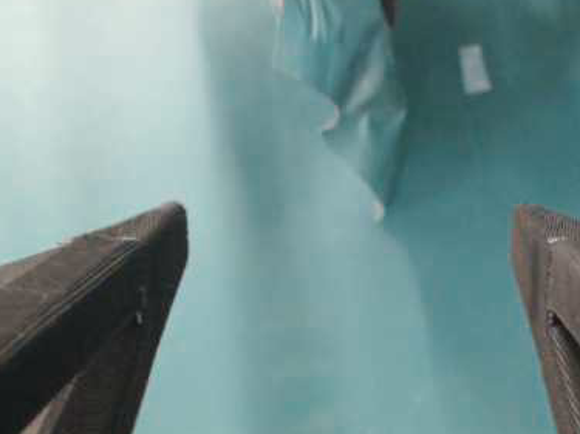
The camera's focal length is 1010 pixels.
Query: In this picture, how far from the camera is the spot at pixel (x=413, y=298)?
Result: ~35.5 centimeters
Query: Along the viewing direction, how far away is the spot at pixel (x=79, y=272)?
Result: ~11.9 centimeters
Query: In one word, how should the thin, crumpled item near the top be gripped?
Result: Gently
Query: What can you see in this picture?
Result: Two dark gripper fingers, a crumpled thin sheet, a small pale rectangle, a blue-green surface
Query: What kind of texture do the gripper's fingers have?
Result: Ribbed, woven-looking
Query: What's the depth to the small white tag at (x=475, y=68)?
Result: ~37.5 centimeters
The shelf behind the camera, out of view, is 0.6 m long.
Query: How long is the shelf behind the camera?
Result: The shelf is 0.6 m long.
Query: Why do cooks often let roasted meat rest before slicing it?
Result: Resting helps the meat keep more of its juices when it is cut.
